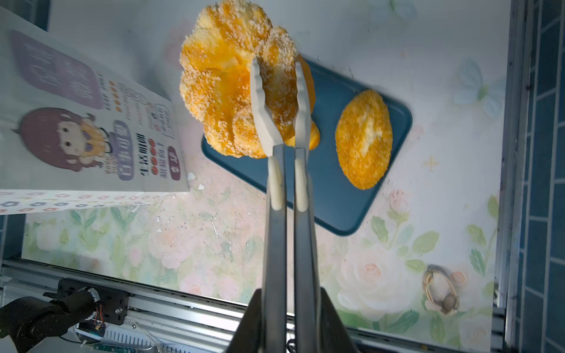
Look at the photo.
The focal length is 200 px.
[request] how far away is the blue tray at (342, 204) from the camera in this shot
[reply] The blue tray at (342, 204) has a depth from the camera of 40 centimeters.
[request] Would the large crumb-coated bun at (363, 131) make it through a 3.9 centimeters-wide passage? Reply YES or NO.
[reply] NO.
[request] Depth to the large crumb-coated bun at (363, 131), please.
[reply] From the lens, the large crumb-coated bun at (363, 131) is about 34 centimeters away.
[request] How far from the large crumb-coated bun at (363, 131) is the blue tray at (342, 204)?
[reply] The actual distance between the blue tray at (342, 204) and the large crumb-coated bun at (363, 131) is close to 14 centimeters.
